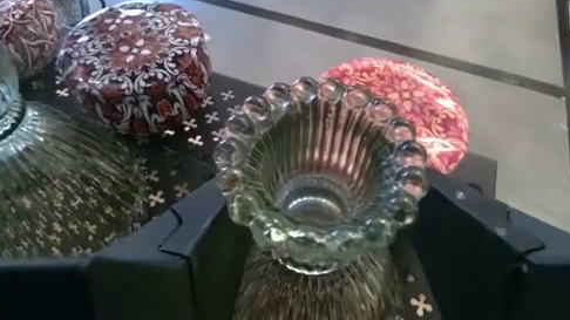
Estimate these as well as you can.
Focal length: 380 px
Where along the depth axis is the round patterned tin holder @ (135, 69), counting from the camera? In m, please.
Approx. 0.151 m.
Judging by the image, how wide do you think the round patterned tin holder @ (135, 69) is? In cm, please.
Approx. 5.8 cm.
